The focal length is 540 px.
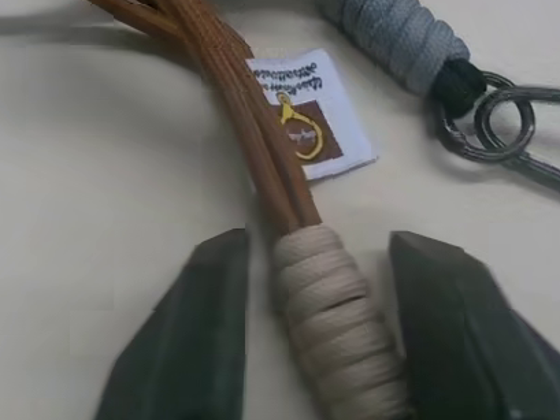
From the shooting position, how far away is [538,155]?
0.117 metres

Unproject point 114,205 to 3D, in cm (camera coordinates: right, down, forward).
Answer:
(-3.3, -0.1, 11.0)

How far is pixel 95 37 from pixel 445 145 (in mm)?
83

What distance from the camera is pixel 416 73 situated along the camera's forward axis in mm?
119

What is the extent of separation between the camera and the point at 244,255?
8.9cm

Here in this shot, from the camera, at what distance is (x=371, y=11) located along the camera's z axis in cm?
11.9

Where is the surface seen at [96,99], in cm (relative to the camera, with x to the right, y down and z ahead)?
(-4.0, -2.4, 11.8)

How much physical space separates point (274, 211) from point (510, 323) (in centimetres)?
4.7

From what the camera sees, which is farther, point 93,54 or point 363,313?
point 93,54

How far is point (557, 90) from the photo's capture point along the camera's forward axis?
11.5cm

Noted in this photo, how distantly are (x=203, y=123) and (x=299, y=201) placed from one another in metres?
0.032

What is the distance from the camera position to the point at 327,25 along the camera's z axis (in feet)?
0.425

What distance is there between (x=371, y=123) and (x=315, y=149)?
0.051ft

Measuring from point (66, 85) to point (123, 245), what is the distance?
4.0cm

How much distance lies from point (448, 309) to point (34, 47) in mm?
105

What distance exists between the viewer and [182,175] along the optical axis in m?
0.113

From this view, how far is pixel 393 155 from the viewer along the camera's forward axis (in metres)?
0.118

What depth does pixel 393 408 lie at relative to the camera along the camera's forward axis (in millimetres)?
83

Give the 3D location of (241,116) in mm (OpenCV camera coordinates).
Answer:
(-7, -17, 97)

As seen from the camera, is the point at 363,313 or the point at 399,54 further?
the point at 399,54
